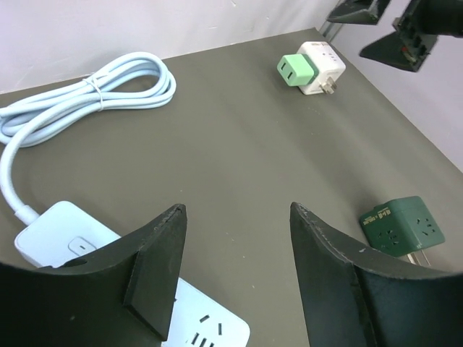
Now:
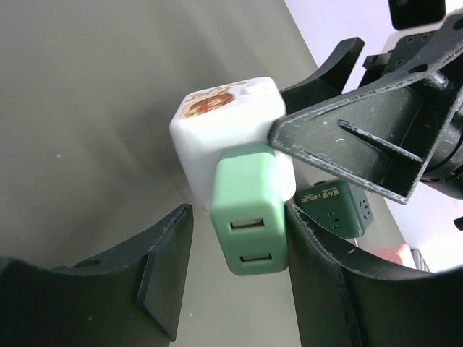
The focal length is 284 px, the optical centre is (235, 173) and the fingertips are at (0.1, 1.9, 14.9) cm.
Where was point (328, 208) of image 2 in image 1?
[385, 227]
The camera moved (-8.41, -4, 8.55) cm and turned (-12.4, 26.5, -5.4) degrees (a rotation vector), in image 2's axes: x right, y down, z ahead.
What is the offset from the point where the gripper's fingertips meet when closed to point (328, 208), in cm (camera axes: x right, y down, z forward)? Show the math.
Match in image 1: (385, 227)
Lens distortion: small
Without the rotation = (385, 227) rotated by (12.4, -26.5, 5.4) degrees = (238, 168)
Shift in x = 238 - 328 = -90 px
Pixels from centre = 238 - 235 = 3 px
Depth = (focal length · move right - pixels from centre · move ahead) / shift = (284 · (-8.41) - 3 · 8.55) / (-90) = (-2388.44 - 25.65) / (-90) = -2414.09 / (-90) = 26.8 cm
Right of the camera = (x - centre x) · depth / focal length = (328 - 235) · 26.8 / 284 = 8.8 cm
Down from the camera = (y - centre y) · depth / focal length = (208 - 173) · 26.8 / 284 = 3.3 cm
From the fingertips = (right, down, depth) - fingertips = (8.8, 3.3, 26.8) - (0.1, 1.9, 14.9) = (8.7, 1.4, 11.9) cm
Between the fingers? no
